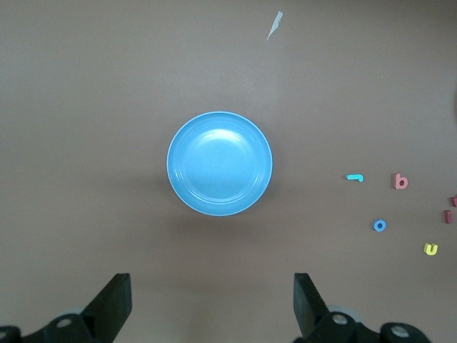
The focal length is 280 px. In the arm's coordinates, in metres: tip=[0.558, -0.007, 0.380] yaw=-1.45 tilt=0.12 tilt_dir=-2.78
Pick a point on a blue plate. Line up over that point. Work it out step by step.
Blue plate: pixel (219, 160)
Spot straight below the gripper: (219, 167)
Error right in the image ≈ 0.000 m
Error up in the image ≈ 0.013 m
Image right, in the arm's axes = (cos(yaw), sin(yaw)) = (cos(-1.45), sin(-1.45)) = (0.121, -0.993)
Image up, in the arm's axes = (-sin(yaw), cos(yaw)) = (0.993, 0.121)
Move = error right × image right + error up × image up = 0.000 × (0.121, -0.993) + 0.013 × (0.993, 0.121) = (0.013, 0.002) m
Goal = tip + move = (0.558, -0.007) + (0.013, 0.002) = (0.571, -0.005) m
Length of the move = √(0.013² + 0.002²) = 0.013 m
Already lined up (within 0.02 m)? 0.013 < 0.02, so yes
